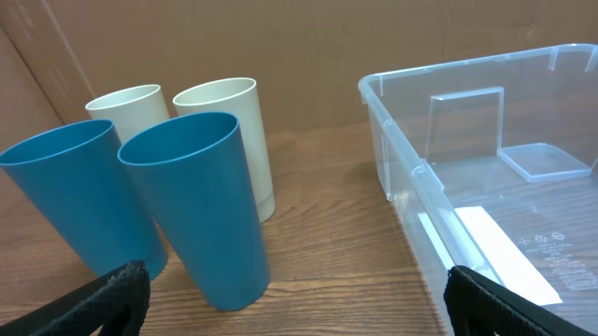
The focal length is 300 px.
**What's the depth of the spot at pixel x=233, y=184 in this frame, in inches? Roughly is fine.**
Roughly 9 inches.

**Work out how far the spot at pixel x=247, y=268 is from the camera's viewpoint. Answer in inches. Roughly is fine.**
10 inches.

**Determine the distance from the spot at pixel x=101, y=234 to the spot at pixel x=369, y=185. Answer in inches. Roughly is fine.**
12 inches or so.

